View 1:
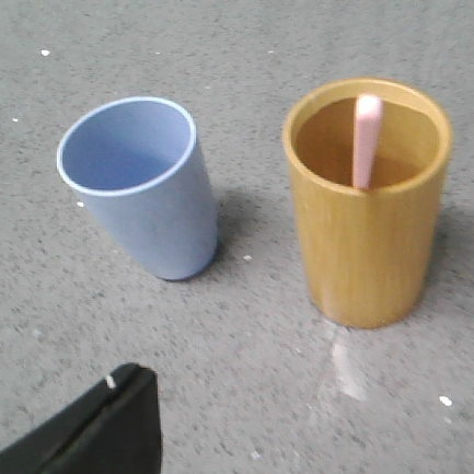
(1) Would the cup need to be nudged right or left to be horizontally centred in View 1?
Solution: right
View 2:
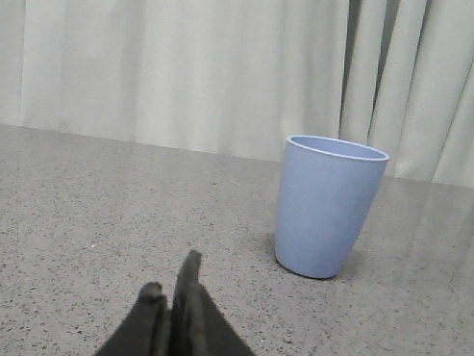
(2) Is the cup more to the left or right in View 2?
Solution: right
